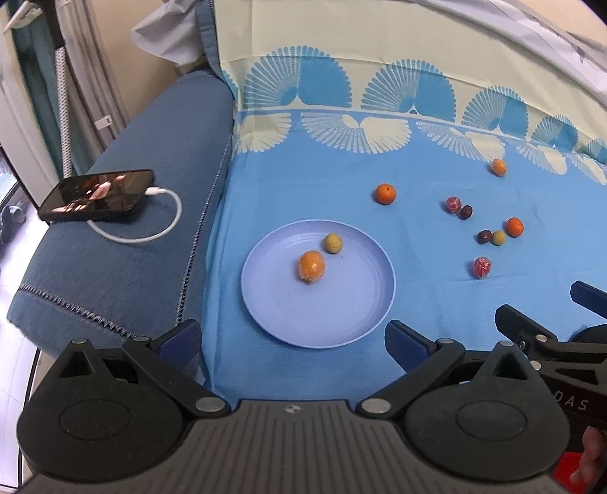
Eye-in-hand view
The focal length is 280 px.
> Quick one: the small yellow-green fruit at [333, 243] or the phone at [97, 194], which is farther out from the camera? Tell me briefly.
the small yellow-green fruit
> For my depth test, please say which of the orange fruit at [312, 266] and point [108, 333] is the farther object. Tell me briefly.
That's the orange fruit at [312, 266].
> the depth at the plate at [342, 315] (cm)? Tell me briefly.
It's 35.3 centimeters away.
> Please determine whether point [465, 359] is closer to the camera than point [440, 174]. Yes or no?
Yes
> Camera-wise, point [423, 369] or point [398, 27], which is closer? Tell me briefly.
That would be point [423, 369].
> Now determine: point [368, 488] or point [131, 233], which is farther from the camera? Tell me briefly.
point [131, 233]
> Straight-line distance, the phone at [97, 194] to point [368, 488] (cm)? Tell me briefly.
About 35.8 centimeters.
